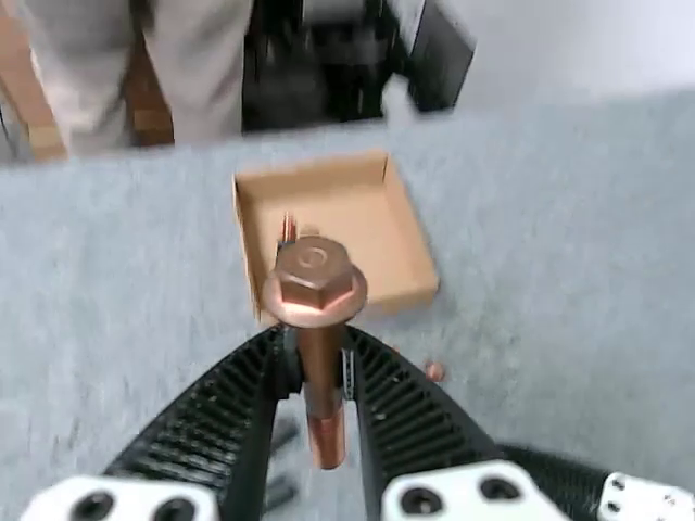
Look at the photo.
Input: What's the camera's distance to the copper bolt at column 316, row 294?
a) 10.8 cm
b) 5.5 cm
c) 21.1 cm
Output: a
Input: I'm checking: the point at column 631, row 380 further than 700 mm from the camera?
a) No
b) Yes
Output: a
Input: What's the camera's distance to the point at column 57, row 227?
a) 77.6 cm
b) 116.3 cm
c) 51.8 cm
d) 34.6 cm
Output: c
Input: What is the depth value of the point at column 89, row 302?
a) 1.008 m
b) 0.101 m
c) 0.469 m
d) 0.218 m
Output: c
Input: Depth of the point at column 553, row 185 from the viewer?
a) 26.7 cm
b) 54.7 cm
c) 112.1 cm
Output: b
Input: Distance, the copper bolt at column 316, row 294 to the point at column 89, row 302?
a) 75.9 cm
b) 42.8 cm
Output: b
